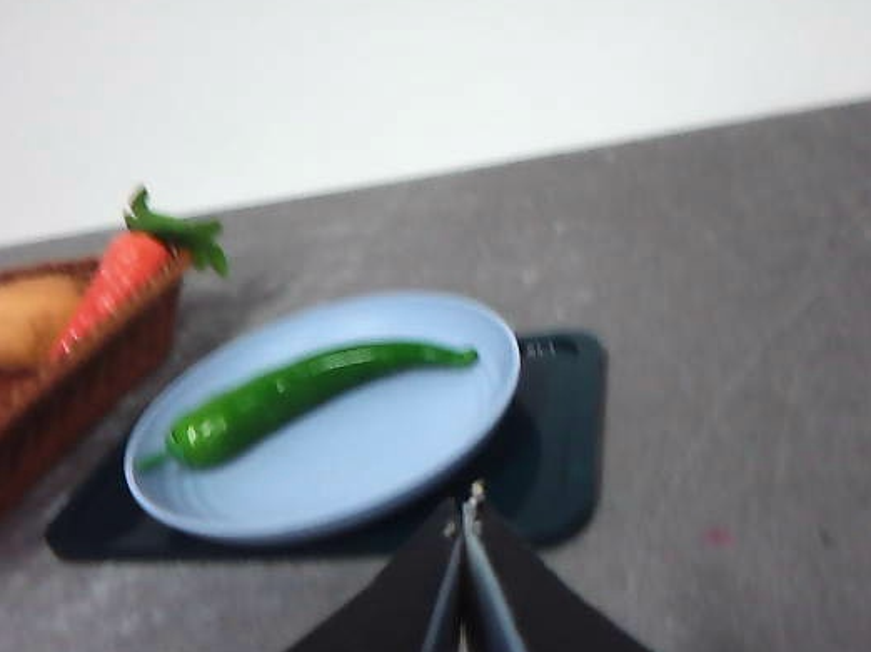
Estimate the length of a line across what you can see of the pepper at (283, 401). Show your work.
True size ≈ 14.2 cm
Edge pixels: (166, 448), (430, 343)
Size in pixels = √((430 - 166)² + (448 - 343)²) = 284 px
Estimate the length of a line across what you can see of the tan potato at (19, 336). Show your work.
True size ≈ 5.9 cm
Edge pixels: (19, 279), (19, 369)
Size in pixels = 369 - 279 = 90 px
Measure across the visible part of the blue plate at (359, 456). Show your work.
True size ≈ 18.9 cm
Edge pixels: (130, 490), (516, 350)
Size in pixels = √((516 - 130)² + (490 - 350)²) = 411 px
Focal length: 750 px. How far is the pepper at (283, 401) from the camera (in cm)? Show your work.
Distance = focal length × true size / size in pixels = 750 × 14.2 / 284 = 37.5 cm
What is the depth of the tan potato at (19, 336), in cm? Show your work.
Distance = focal length × true size / size in pixels = 750 × 5.9 / 90 = 49.2 cm
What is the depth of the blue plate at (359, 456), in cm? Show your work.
Distance = focal length × true size / size in pixels = 750 × 18.9 / 411 = 34.5 cm
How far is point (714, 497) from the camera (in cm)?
29.8
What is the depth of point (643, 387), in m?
0.371
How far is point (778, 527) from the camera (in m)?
0.279
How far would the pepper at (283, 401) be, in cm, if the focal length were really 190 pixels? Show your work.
Distance = focal length × true size / size in pixels = 190 × 14.2 / 284 = 9.5 cm
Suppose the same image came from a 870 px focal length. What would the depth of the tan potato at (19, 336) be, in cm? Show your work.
Distance = focal length × true size / size in pixels = 870 × 5.9 / 90 = 57.0 cm
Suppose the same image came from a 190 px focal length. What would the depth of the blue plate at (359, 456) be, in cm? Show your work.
Distance = focal length × true size / size in pixels = 190 × 18.9 / 411 = 8.7 cm
